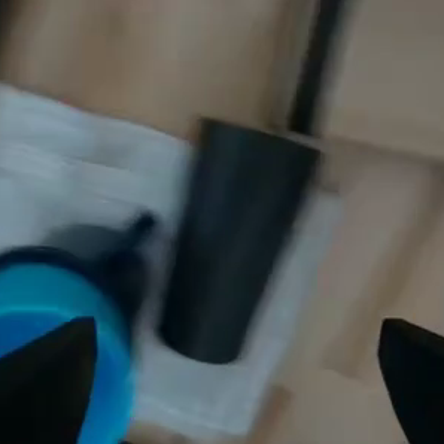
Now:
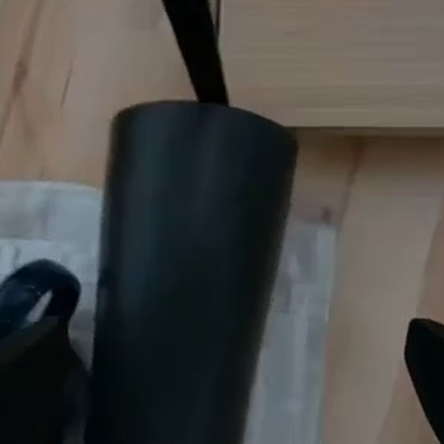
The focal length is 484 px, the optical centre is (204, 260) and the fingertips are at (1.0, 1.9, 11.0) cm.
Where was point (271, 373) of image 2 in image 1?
[273, 290]
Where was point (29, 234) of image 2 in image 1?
[115, 163]
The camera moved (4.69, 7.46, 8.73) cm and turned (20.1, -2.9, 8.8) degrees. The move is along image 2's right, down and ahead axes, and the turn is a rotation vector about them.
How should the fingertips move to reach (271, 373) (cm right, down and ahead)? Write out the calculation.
Match in image 1: (273, 290)
Lens distortion: small
With the camera's turn undone = (273, 290) rotated by (-20.1, 2.9, -8.8) degrees = (323, 458)
Shift in y = 458 - 373 = 85 px
Pixels from centre = 458 - 260 = 198 px
Depth = (focal length · move down - pixels from centre · move ahead) / shift = (484 · 7.46 - 198 · 8.73) / 85 = (3610.64 - 1728.54) / 85 = 1882.1 / 85 = 22.1 cm
Right of the camera = (x - centre x) · depth / focal length = (271 - 204) · 22.1 / 484 = 3.1 cm
Down from the camera = (y - centre y) · depth / focal length = (373 - 260) · 22.1 / 484 = 5.2 cm
From the fingertips = (right, down, depth) - fingertips = (3.1, 5.2, 22.1) - (1.0, 1.9, 11.0) = (2.1, 3.3, 11.1) cm
Between the fingers? no
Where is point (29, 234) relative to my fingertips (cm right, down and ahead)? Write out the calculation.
Match in image 1: (115, 163)
Lens distortion: small
With the camera's turn undone = (115, 163) rotated by (-20.1, 2.9, -8.8) degrees = (140, 347)
Shift in y = 347 - 234 = 113 px
Pixels from centre = 347 - 260 = 87 px
Depth = (focal length · move down - pixels from centre · move ahead) / shift = (484 · 7.46 - 87 · 8.73) / 113 = (3610.64 - 759.51) / 113 = 2851.13 / 113 = 25.2 cm
Right of the camera = (x - centre x) · depth / focal length = (29 - 204) · 25.2 / 484 = -9.1 cm
Down from the camera = (y - centre y) · depth / focal length = (234 - 260) · 25.2 / 484 = -1.4 cm
From the fingertips = (right, down, depth) - fingertips = (-9.1, -1.4, 25.2) - (1.0, 1.9, 11.0) = (-10.1, -3.3, 14.2) cm
Between the fingers? no
